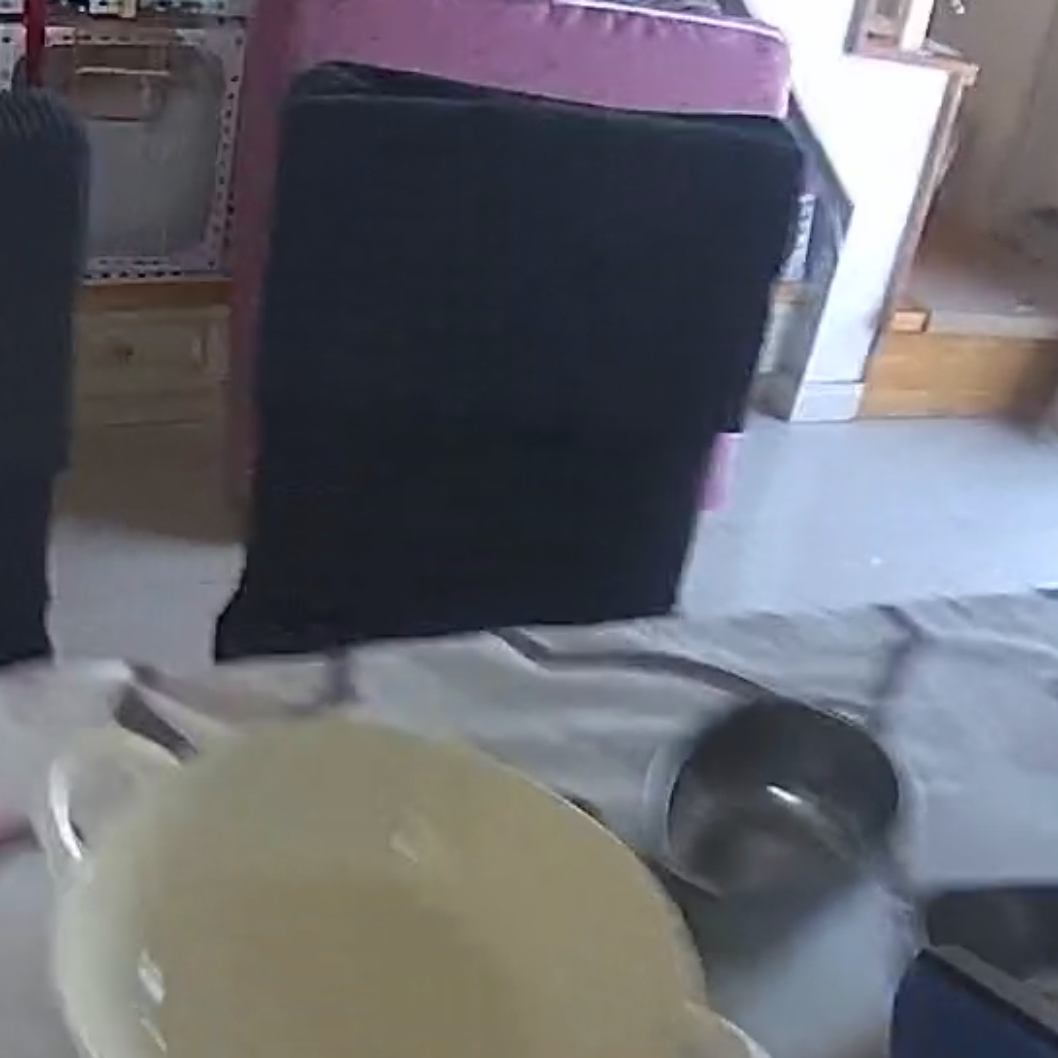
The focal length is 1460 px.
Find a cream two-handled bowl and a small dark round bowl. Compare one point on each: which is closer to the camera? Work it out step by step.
Cream two-handled bowl: pixel (379, 981), depth ≈ 43.3 cm
Small dark round bowl: pixel (779, 804), depth ≈ 52.7 cm
Depths: 43.3 < 52.7
Closer: cream two-handled bowl
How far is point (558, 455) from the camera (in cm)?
110.3
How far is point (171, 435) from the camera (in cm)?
213.2
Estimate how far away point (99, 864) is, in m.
0.410
